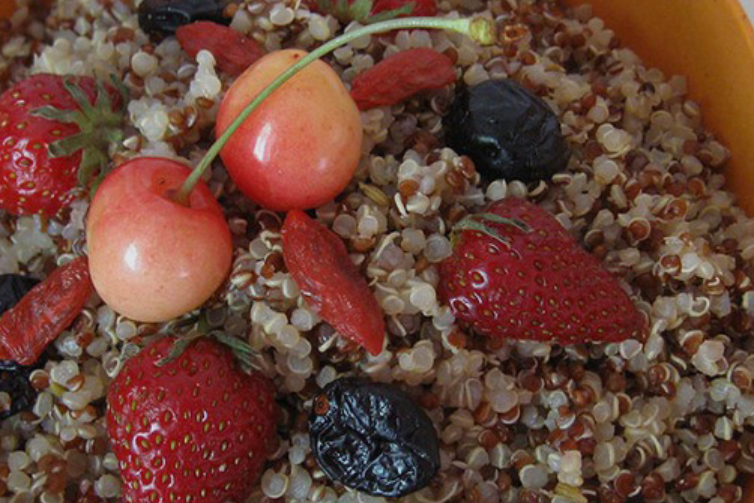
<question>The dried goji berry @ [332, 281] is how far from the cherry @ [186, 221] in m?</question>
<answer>The vector from the cherry @ [186, 221] to the dried goji berry @ [332, 281] has a length of 0.02 metres.</answer>
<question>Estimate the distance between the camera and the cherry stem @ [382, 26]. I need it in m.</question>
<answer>The cherry stem @ [382, 26] lies at roughly 0.21 metres from the camera.</answer>
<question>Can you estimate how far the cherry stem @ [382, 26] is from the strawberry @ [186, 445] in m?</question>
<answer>The strawberry @ [186, 445] and the cherry stem @ [382, 26] are 0.06 metres apart.</answer>
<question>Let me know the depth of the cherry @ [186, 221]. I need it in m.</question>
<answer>The cherry @ [186, 221] sits 0.22 metres from the camera.</answer>
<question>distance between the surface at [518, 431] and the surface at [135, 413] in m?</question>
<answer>Going straight from the surface at [518, 431] to the surface at [135, 413] covers 0.06 metres.</answer>
